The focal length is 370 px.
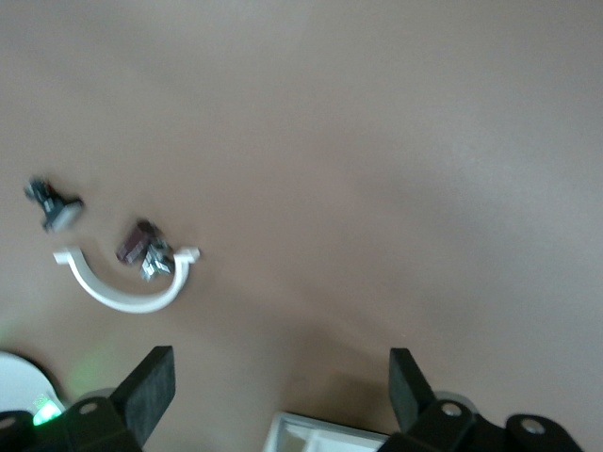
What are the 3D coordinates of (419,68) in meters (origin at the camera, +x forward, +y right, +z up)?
(0.400, 0.127, 0.178)

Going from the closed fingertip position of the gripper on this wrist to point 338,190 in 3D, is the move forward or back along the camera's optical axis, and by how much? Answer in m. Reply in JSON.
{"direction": "forward", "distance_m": 0.298}

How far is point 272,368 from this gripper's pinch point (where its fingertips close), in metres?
0.455

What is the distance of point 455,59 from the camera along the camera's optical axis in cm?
39.5

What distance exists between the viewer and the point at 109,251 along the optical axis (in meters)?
0.514

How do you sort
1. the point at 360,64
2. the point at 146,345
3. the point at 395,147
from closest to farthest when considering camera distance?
the point at 360,64 < the point at 395,147 < the point at 146,345

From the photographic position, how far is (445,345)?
55.3 cm

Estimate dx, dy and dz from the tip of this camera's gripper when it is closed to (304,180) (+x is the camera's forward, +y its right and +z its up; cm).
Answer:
(29.4, 1.1, 12.4)

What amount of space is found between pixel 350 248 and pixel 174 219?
238 millimetres

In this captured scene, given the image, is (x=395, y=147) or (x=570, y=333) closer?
(x=395, y=147)

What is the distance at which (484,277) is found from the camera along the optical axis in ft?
1.648

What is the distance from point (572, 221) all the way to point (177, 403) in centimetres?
66.6

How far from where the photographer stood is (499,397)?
1.942ft

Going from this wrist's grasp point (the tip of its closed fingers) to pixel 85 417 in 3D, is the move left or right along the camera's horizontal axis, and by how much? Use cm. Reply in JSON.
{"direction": "left", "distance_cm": 5.1}

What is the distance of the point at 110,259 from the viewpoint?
0.519 m

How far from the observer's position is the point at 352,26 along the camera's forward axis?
387 millimetres

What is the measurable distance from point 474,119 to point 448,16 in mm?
113

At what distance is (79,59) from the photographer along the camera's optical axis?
1.352ft

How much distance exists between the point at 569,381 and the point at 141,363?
2.215ft

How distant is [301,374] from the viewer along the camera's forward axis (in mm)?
591

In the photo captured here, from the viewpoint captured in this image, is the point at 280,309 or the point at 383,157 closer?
the point at 383,157

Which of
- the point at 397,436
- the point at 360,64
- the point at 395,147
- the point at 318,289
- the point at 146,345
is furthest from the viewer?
the point at 146,345

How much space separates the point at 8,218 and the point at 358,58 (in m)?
0.508

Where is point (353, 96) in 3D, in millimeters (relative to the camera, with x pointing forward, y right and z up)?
(415, 56, 152)

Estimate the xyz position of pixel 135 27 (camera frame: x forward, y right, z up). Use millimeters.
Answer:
(397, -186, 222)

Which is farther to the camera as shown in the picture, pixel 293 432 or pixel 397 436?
pixel 293 432

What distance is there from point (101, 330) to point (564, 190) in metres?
0.686
